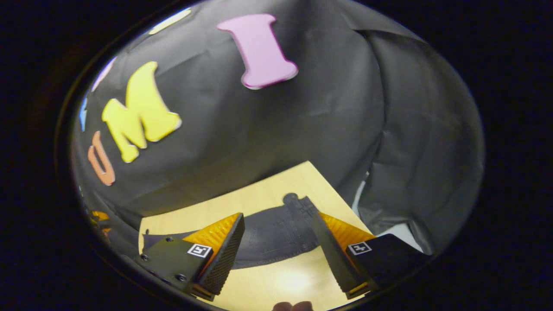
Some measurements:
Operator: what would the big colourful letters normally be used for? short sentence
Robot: They're normally used for spelling out words or teaching the alphabet.
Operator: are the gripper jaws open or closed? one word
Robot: Open
Operator: point (294, 261) or the table @ (241, 203) nearer to camera
Answer in JSON.
Robot: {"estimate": "point (294, 261)"}
Operator: How far does the spot @ (300, 209) lie from the point of view of this shot in centimetres? Answer in JSON.
Robot: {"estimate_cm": 35.5}
Operator: Please report the distance between the lens and point (312, 79). I need it in centimetres. Answer in JSON.
Robot: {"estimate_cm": 32.2}
Operator: Let me know the depth of the spot @ (276, 233). I need it in centimetres. Answer in JSON.
Robot: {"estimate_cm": 31.1}
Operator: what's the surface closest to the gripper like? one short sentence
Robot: It's a smooth, light wood-coloured surface.
